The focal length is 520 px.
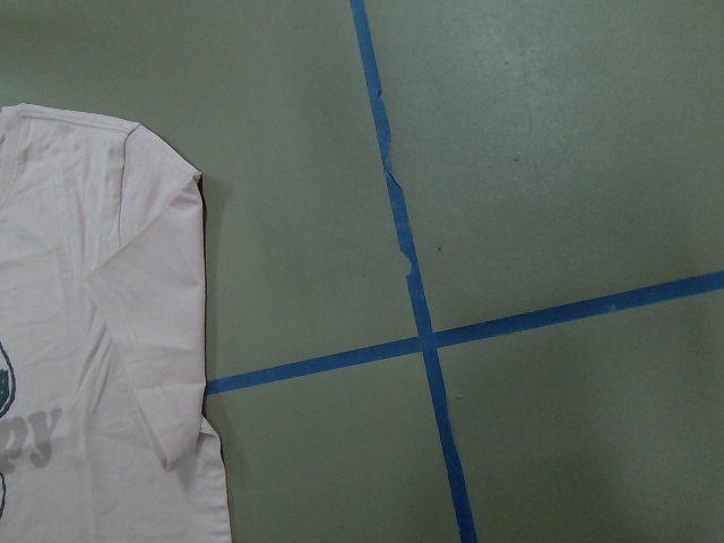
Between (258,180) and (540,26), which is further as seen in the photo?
(258,180)

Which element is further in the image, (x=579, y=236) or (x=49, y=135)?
(x=49, y=135)

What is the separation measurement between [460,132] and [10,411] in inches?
16.60

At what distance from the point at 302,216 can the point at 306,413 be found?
0.138 m

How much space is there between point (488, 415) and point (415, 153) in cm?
17.7

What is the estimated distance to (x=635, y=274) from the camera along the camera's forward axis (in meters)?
0.306

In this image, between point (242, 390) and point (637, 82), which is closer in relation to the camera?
point (637, 82)

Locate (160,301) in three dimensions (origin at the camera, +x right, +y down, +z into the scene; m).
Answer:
(-0.154, 0.024, 0.396)

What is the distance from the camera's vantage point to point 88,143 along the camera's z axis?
444 mm

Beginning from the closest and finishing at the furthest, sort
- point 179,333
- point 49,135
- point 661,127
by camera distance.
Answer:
point 661,127 → point 179,333 → point 49,135

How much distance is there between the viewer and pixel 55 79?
46.5 centimetres

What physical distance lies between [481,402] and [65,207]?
14.62 inches

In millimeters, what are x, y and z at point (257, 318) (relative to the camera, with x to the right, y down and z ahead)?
(-76, 35, 377)

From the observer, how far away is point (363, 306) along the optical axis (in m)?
0.353

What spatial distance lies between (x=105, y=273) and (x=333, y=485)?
242 millimetres

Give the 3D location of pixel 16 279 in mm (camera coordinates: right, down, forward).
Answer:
(-298, 9, 449)

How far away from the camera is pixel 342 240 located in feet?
1.195

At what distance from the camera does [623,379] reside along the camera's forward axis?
0.990 feet

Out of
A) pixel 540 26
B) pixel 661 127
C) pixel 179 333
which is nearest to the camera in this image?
pixel 661 127

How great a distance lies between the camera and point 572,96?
1.079 ft

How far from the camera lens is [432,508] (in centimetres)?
32.4

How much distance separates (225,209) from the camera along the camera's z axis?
396mm

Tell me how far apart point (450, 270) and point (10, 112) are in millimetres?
426
